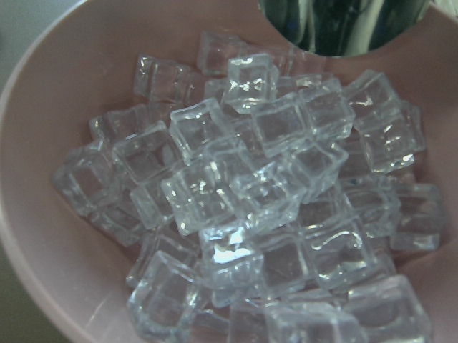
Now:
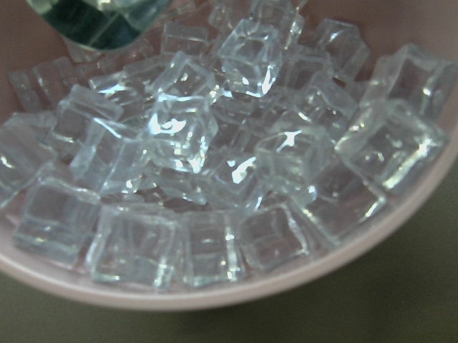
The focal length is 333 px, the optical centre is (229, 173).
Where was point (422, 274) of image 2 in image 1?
out of view
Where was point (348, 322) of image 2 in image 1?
out of view
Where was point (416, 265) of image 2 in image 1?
out of view
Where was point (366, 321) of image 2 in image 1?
out of view
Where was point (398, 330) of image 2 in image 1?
out of view
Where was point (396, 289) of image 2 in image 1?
out of view
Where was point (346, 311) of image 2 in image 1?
out of view
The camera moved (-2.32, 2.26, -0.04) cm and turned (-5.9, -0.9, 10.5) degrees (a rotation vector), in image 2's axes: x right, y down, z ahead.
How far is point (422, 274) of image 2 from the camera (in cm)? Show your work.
Match in image 1: out of view, so can't triangulate
Estimated depth ≈ 16.8 cm
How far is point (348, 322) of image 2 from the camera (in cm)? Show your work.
Match in image 1: out of view, so can't triangulate
Estimated depth ≈ 16.0 cm
